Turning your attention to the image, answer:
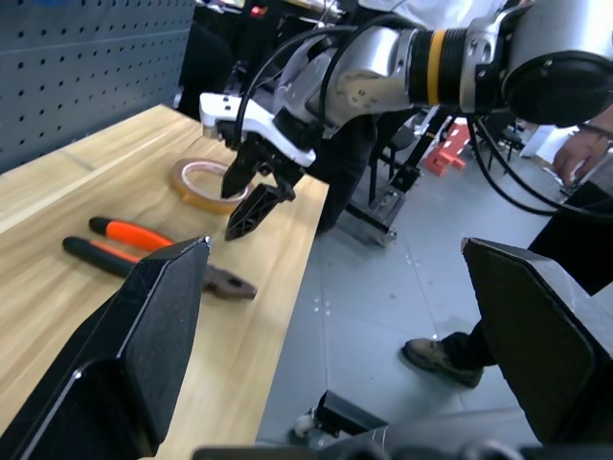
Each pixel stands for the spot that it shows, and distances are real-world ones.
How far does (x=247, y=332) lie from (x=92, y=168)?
0.816ft

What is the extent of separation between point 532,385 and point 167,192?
1.308 ft

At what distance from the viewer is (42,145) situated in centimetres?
37.5

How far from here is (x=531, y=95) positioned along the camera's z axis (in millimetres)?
250

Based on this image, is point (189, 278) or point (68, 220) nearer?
point (189, 278)

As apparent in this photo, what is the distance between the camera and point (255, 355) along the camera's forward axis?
0.288m

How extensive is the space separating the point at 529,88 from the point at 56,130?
1.409ft

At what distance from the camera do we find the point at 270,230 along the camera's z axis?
1.395ft

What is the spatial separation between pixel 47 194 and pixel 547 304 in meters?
0.391

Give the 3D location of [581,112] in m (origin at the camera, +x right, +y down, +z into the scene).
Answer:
(0.182, -0.078, 0.247)

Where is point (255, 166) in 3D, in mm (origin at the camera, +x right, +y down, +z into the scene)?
(-49, -61, 364)

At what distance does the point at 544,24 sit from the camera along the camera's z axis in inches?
9.33

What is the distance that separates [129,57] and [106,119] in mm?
82

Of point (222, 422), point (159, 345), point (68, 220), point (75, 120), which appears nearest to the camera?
point (159, 345)

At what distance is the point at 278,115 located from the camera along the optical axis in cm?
34.4

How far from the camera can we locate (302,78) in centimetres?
33.5

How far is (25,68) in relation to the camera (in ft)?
1.064

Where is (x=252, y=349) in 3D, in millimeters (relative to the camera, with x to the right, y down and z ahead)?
(-41, 92, 291)

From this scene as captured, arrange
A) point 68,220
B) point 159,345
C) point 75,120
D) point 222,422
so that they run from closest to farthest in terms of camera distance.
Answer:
point 159,345 < point 222,422 < point 68,220 < point 75,120

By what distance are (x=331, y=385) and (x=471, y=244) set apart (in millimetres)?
1029

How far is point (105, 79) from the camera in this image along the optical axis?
439 mm

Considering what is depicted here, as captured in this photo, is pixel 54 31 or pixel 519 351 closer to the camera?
pixel 519 351

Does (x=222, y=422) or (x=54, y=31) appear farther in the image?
(x=54, y=31)
